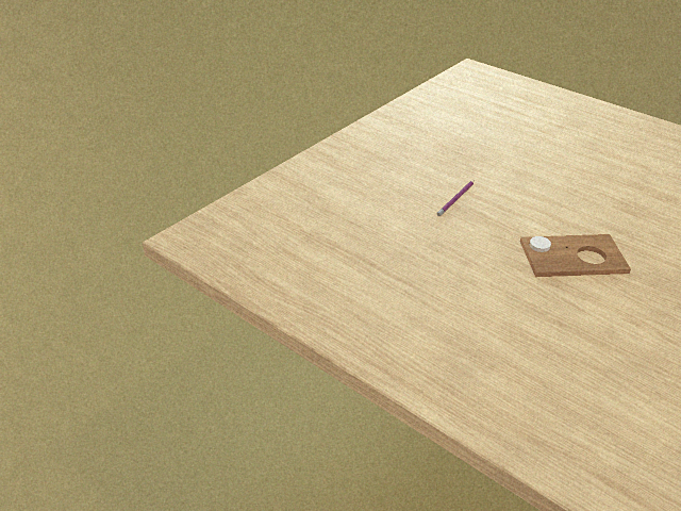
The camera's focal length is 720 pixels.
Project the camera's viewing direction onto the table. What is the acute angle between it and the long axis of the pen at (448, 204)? 35°
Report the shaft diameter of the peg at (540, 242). 31 mm
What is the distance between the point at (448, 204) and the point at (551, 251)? 189 mm
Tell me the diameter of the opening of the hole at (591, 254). 43 mm
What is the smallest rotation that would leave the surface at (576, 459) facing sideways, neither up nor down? 90°
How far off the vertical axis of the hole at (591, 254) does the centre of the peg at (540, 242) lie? 77 mm
